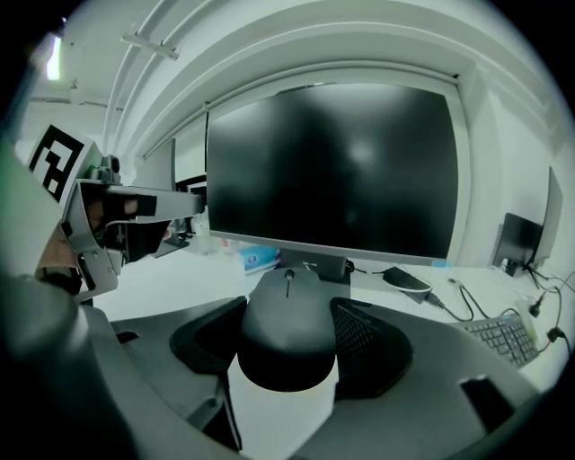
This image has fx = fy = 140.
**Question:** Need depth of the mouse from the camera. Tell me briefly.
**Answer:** Depth: 2.7 inches.

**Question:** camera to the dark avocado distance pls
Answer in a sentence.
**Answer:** No dark avocado in view, so I can't say.

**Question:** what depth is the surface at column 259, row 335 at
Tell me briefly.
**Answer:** 2.5 inches.

